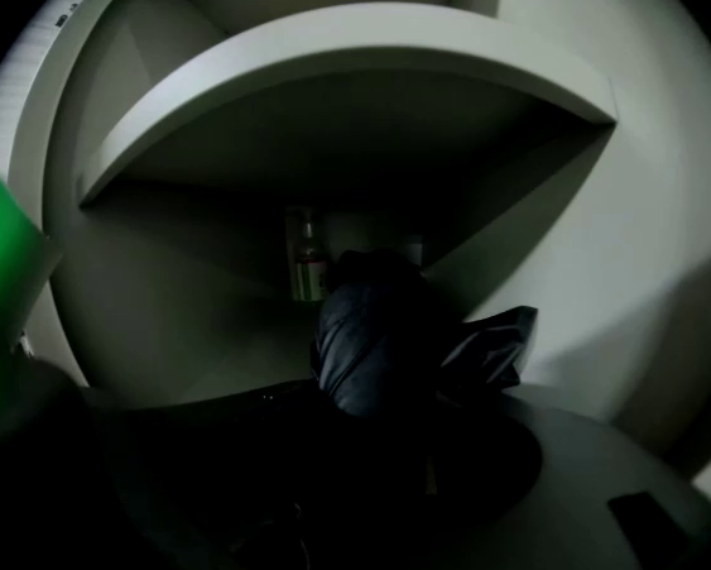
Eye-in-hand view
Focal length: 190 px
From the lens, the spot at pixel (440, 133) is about 151 mm away.
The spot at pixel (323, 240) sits 375 mm from the camera.
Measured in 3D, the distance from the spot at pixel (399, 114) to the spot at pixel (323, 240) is 267 mm.
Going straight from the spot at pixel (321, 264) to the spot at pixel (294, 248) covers 74 mm.
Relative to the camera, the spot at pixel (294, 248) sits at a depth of 386 mm.
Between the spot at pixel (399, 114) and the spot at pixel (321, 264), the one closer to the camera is the spot at pixel (399, 114).
